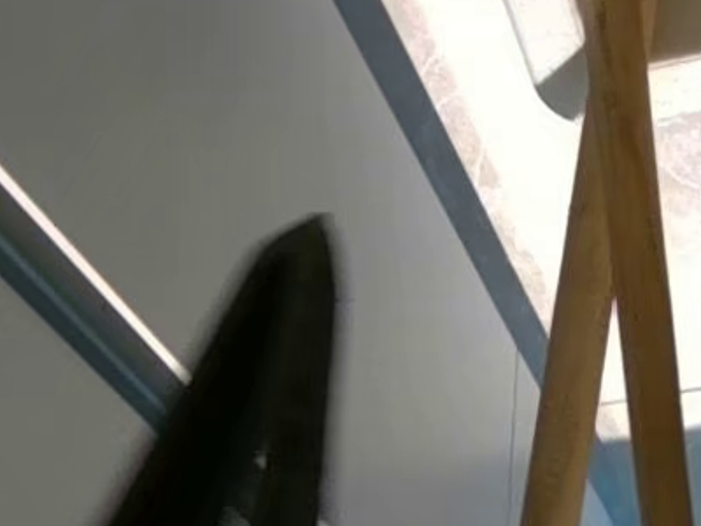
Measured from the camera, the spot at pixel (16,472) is 41 centimeters away.
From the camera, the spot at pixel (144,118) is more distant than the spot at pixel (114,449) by 7 centimeters.
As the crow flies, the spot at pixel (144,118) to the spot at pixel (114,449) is 15 centimeters.
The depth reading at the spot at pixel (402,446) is 72 centimeters.
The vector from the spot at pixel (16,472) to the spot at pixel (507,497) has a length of 53 centimeters.
